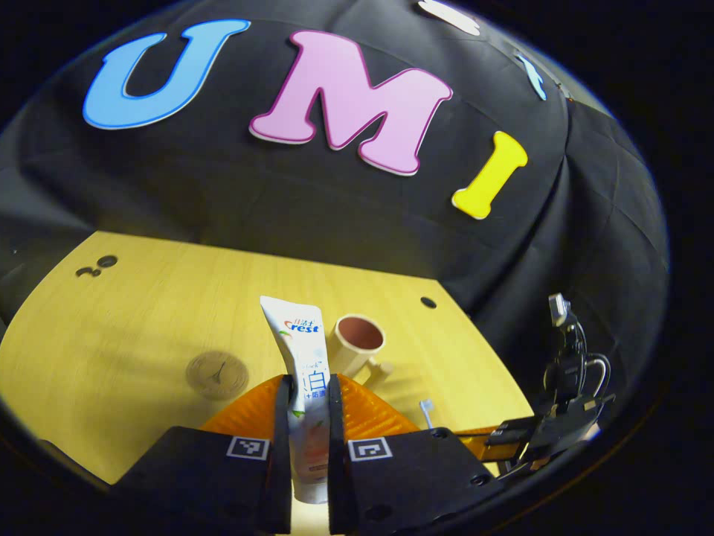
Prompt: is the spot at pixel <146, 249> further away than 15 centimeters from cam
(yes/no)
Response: yes

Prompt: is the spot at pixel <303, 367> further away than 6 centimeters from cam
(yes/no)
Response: yes

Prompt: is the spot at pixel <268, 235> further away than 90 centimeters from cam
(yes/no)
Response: no

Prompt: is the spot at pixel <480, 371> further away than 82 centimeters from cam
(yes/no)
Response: no

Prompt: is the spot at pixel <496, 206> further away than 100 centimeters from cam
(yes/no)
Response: no

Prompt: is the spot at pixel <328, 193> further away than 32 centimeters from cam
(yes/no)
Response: yes

